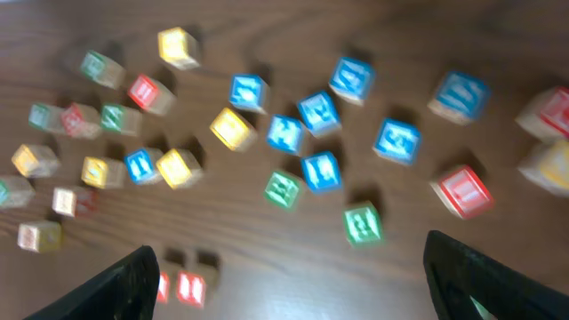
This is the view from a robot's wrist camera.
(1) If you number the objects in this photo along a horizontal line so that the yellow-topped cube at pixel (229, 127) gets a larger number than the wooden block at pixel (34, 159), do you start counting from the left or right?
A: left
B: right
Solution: A
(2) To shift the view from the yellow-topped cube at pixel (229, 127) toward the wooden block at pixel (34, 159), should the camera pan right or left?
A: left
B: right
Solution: A
